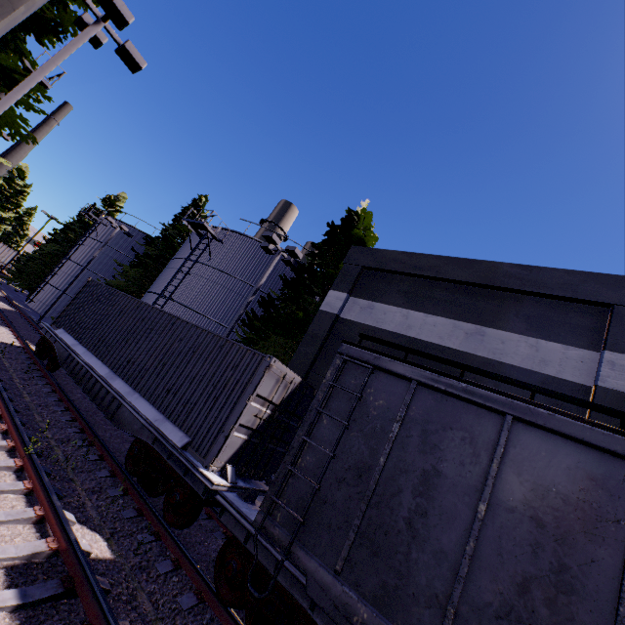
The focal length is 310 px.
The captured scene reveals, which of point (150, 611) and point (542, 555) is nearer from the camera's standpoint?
point (542, 555)

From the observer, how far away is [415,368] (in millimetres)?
5148

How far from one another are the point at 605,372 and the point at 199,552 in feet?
34.5

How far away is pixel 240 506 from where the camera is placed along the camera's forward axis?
5.50m

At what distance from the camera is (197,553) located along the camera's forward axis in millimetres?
6344

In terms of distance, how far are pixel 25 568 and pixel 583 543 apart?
6772 mm

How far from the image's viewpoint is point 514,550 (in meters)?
3.63

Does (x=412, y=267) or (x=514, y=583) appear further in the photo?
(x=412, y=267)

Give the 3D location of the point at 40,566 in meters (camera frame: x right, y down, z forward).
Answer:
(-3.65, 3.42, 4.20)

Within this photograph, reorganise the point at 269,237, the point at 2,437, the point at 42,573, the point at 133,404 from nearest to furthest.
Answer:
the point at 42,573
the point at 2,437
the point at 133,404
the point at 269,237

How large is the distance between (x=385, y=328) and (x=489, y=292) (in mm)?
3708

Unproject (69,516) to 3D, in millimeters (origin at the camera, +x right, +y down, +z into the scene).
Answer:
(-4113, 3451, 5297)

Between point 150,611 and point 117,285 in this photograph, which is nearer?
point 150,611

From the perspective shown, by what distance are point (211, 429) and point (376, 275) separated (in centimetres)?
896

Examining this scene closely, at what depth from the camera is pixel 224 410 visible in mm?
7051

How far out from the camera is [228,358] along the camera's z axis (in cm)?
784

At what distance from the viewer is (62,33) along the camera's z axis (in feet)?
26.6

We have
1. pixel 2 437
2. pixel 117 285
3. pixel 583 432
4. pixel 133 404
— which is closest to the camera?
pixel 583 432

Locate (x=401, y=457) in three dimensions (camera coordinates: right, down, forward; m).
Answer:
(1.32, 2.15, 4.63)

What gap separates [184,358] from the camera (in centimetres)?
859

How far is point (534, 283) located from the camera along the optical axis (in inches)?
389

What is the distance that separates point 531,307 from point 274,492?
938 cm

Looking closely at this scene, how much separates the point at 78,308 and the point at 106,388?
6.42m
